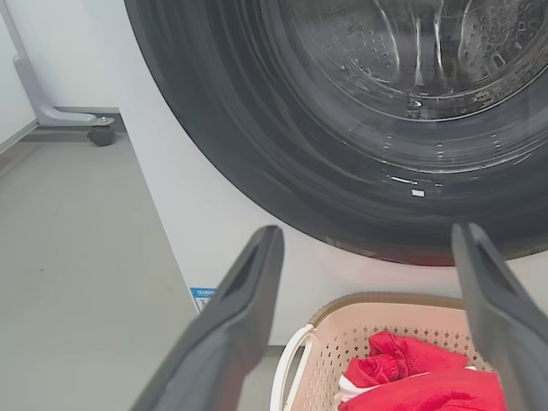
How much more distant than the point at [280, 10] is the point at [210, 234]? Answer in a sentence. The depth gap between the point at [280, 10] and the farther point at [210, 234] is 14.4 centimeters.
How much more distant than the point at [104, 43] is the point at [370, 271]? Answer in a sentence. The depth gap between the point at [104, 43] and the farther point at [370, 271] is 7.0 centimeters.
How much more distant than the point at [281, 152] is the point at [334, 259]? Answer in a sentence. The depth gap between the point at [281, 152] and the farther point at [334, 259] is 6.2 centimeters.
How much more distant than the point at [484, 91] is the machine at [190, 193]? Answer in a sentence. The depth gap between the point at [484, 91] and the farther machine at [190, 193] is 10.3 centimeters.
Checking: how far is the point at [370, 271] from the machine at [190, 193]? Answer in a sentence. From the point at [370, 271] to the machine at [190, 193] it is 20.2 centimeters.
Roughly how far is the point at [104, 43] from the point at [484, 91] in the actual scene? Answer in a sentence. The distance from the point at [104, 43] to the point at [484, 91] is 32.9 centimeters.
